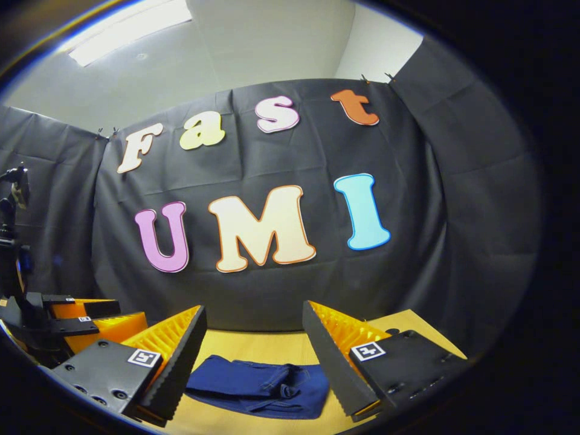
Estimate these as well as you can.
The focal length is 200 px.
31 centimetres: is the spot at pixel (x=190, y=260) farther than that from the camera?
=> Yes
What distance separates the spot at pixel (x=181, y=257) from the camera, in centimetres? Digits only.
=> 65.3
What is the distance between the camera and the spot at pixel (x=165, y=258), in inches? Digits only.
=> 25.6
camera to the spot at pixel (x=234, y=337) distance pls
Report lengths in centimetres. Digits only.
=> 61.0
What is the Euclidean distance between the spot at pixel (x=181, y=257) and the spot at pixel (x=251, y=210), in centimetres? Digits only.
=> 34.5
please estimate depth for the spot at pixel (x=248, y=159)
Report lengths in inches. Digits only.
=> 29.9
